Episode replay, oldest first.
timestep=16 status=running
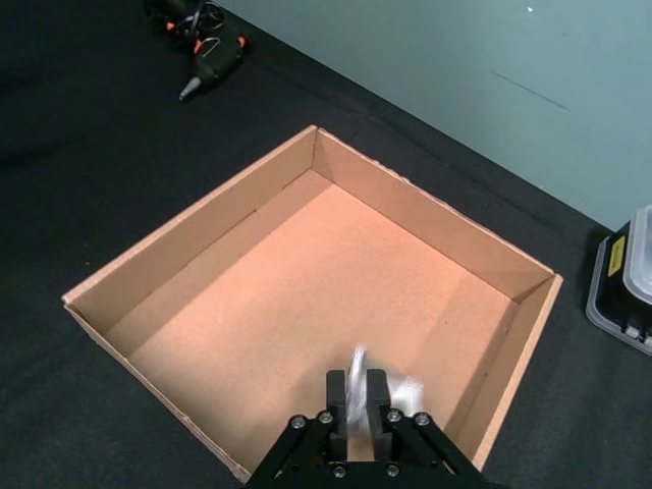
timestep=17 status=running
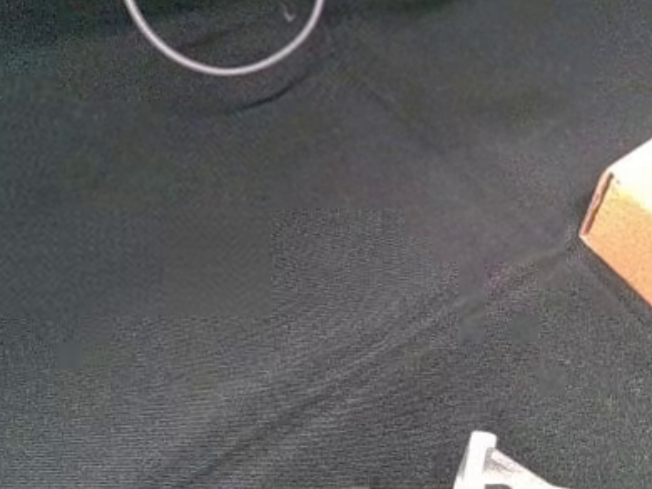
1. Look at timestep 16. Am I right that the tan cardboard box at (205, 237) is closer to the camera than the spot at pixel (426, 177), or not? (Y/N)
Y
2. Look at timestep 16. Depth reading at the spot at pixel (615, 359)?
Maybe 26.6 cm.
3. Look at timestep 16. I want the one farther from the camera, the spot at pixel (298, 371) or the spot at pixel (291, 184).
The spot at pixel (291, 184), I'd say.
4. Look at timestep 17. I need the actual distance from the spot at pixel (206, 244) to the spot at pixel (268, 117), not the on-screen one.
Straight line: 7.2 cm.
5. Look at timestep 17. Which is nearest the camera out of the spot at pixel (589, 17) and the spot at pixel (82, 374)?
Closer: the spot at pixel (82, 374)
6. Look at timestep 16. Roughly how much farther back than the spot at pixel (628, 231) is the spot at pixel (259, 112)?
It's 7.3 cm deeper.
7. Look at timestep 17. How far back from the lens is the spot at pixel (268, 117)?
Looks like 30.2 cm.
